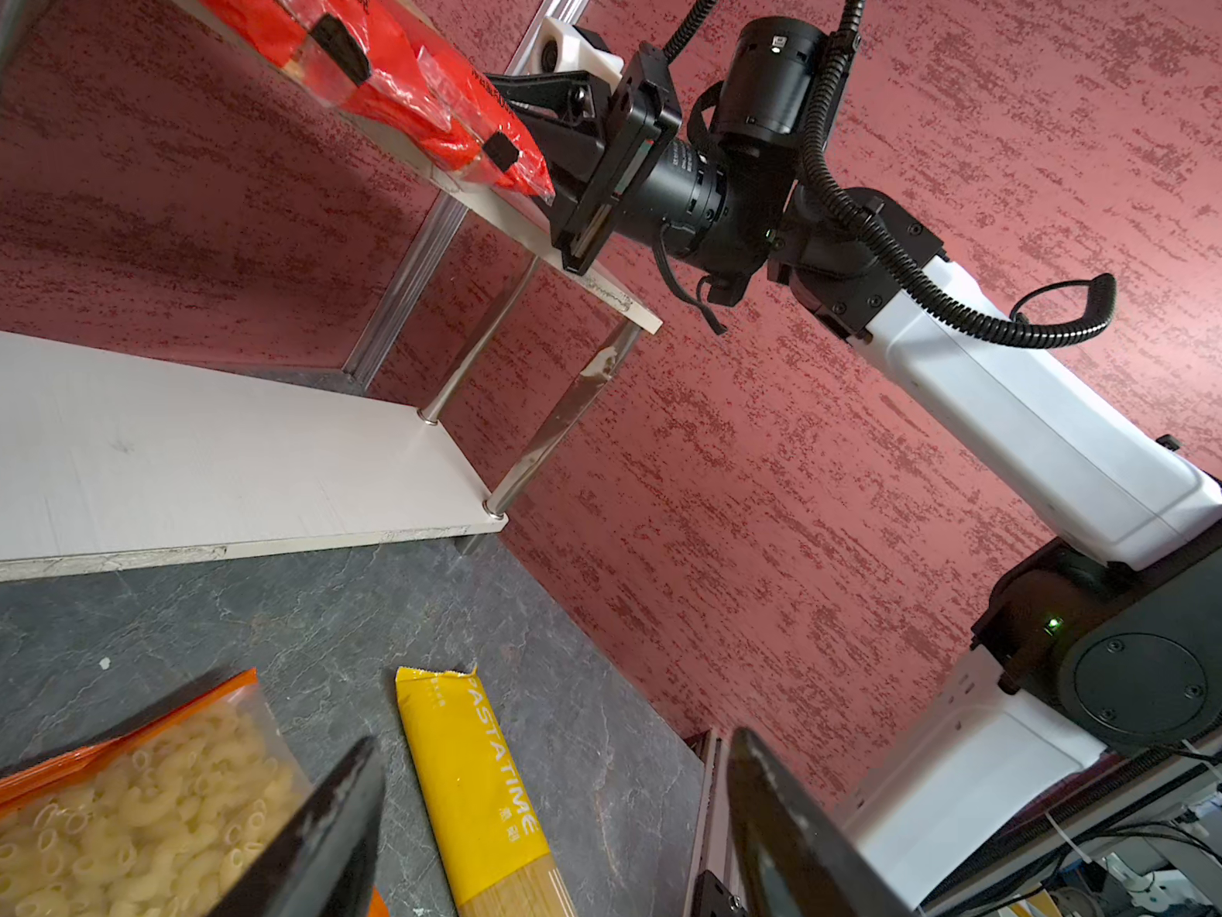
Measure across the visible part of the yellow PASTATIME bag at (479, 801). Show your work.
True size: about 7.2 cm
Edge pixels: (431, 821), (523, 785)
Size in the image = sqrt((523 - 431)^2 + (821 - 785)^2) = 99 px
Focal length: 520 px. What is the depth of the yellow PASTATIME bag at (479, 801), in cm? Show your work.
Distance = focal length * true size / size in the image = 520 * 7.2 / 99 = 37.8 cm
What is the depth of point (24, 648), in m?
0.306
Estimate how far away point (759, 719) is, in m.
0.691
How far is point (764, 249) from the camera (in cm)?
31.6
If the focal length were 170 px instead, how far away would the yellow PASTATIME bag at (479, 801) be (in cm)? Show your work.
Distance = focal length * true size / size in the image = 170 * 7.2 / 99 = 12.4 cm
